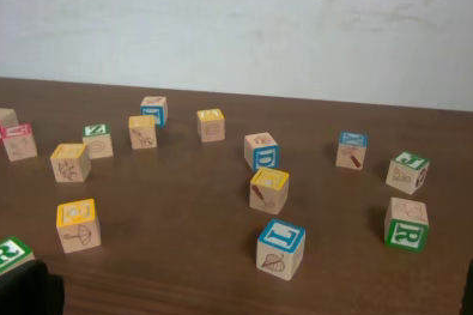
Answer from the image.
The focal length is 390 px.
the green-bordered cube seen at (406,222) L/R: right
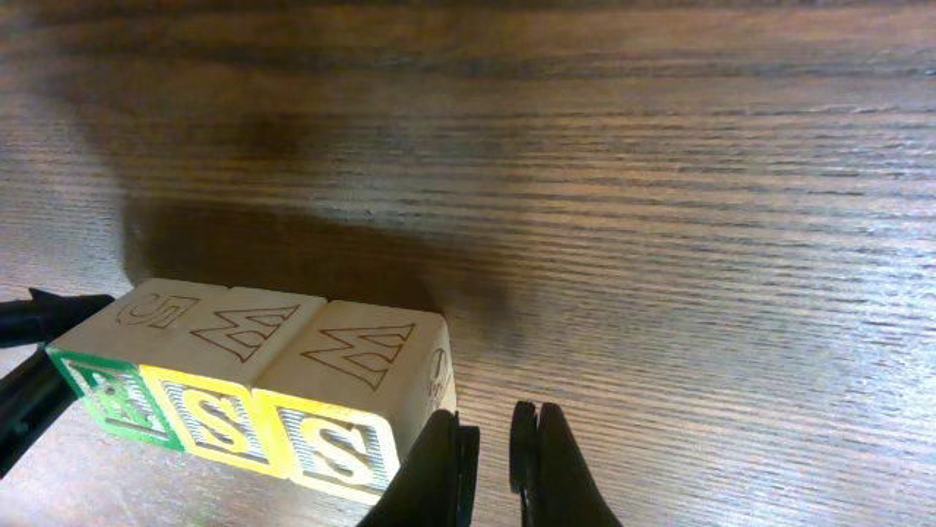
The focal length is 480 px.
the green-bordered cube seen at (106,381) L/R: left
